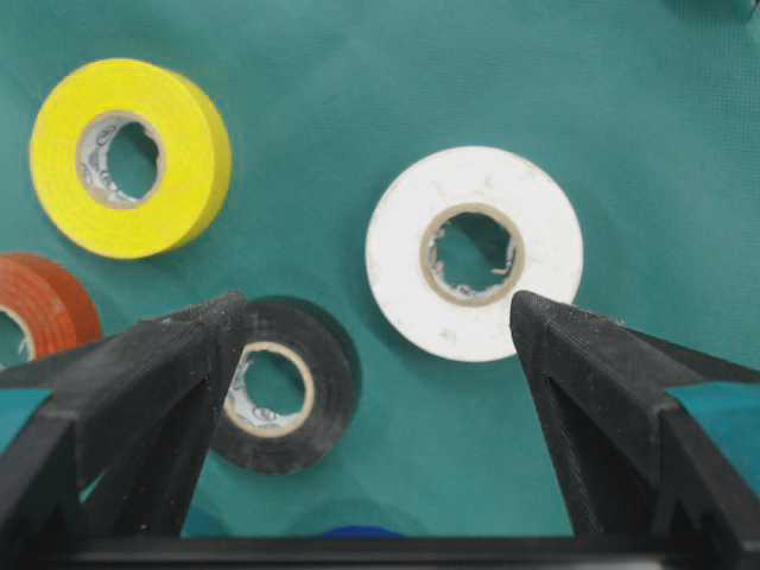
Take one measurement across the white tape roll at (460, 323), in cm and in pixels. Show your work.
Physical size: about 7.4 cm
Edge pixels: (393, 324), (549, 178)
Size in pixels = sqrt((549 - 393)^2 + (324 - 178)^2) = 214 px
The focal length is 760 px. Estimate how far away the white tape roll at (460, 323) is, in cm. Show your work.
Depth = focal length * physical size / size in pixels = 760 * 7.4 / 214 = 26.3 cm
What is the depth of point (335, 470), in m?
0.30
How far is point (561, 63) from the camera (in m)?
0.27
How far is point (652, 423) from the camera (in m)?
0.10
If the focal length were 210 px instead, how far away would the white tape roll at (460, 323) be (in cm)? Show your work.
Depth = focal length * physical size / size in pixels = 210 * 7.4 / 214 = 7.3 cm
